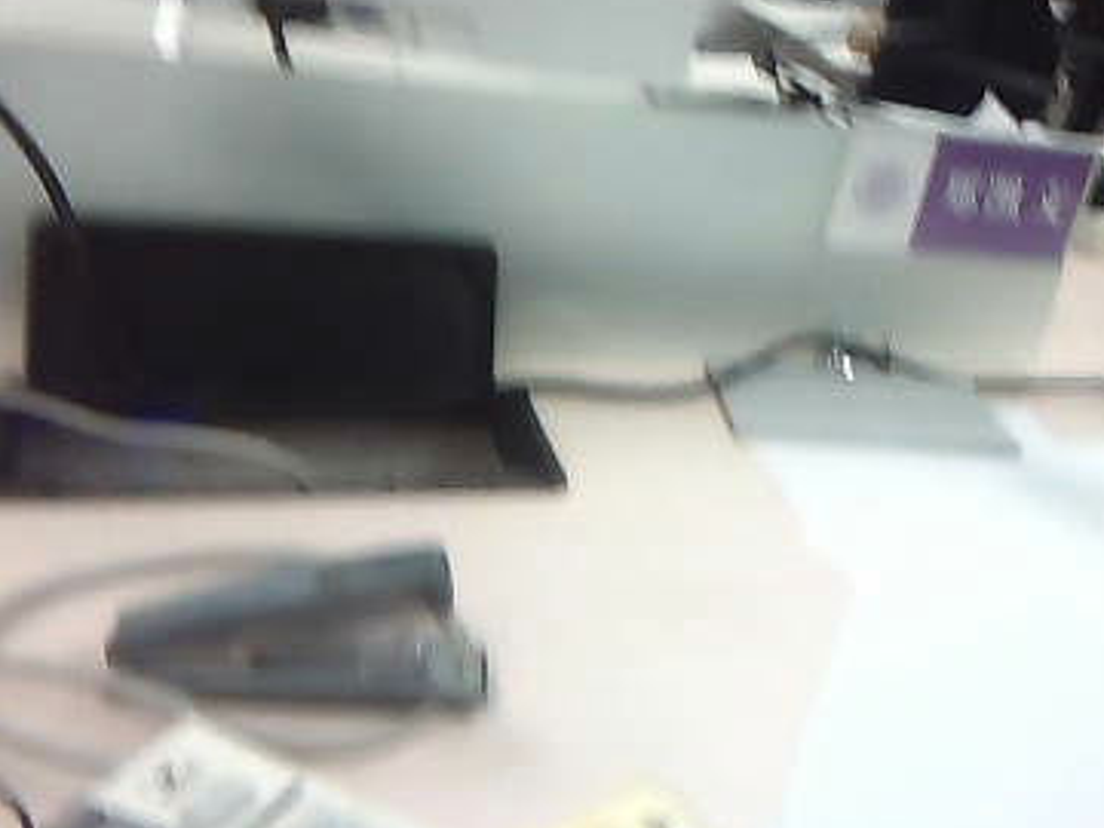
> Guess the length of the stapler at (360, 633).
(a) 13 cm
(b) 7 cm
a
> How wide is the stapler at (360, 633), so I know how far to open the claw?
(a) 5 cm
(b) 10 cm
a
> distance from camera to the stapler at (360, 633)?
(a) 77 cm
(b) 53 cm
b
